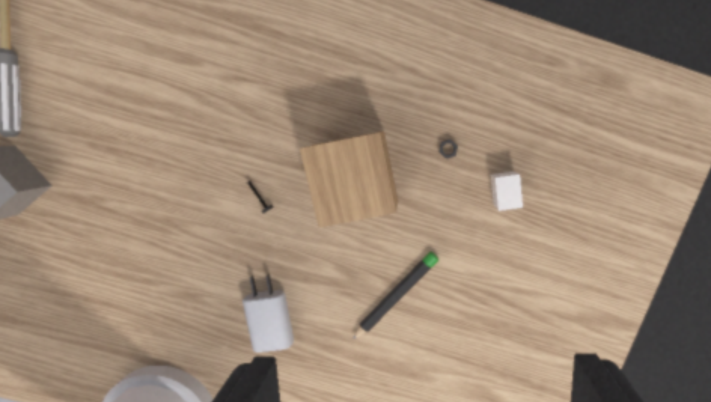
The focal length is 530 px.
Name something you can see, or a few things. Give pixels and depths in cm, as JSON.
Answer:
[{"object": "charger", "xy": [268, 318], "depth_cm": 41.3}, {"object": "bolt", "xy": [259, 197], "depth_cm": 41.5}, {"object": "block", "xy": [506, 190], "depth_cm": 37.6}, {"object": "screwdriver", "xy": [6, 71], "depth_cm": 41.4}, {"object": "pencil", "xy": [396, 294], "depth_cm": 41.0}, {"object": "nut", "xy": [452, 154], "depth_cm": 39.3}]

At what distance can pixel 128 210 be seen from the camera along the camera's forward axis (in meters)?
0.43

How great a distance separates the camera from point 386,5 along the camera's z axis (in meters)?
0.39

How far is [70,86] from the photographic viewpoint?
1.391ft

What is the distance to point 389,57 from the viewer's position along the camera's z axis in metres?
0.40

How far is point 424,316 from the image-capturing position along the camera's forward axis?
1.381 ft

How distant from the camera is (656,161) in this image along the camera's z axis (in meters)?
0.38

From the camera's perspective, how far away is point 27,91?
42.8cm

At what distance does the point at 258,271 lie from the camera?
0.43m
